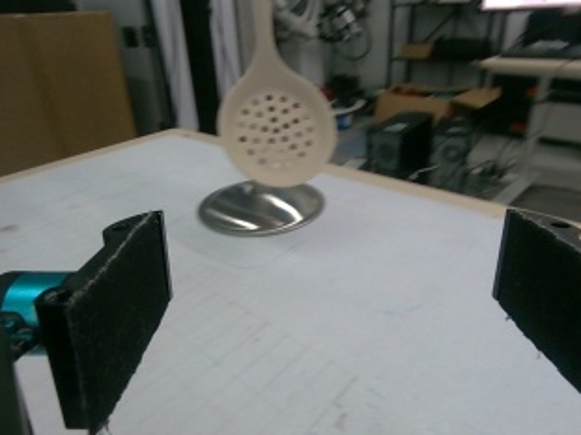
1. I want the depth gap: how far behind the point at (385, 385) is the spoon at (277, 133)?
Something like 192 mm.
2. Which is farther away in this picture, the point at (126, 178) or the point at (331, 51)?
That's the point at (331, 51).
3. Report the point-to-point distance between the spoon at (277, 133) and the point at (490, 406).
Close to 314 mm.
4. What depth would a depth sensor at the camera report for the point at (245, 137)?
The point at (245, 137) sits about 435 mm away.
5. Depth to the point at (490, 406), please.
I'd estimate 229 mm.
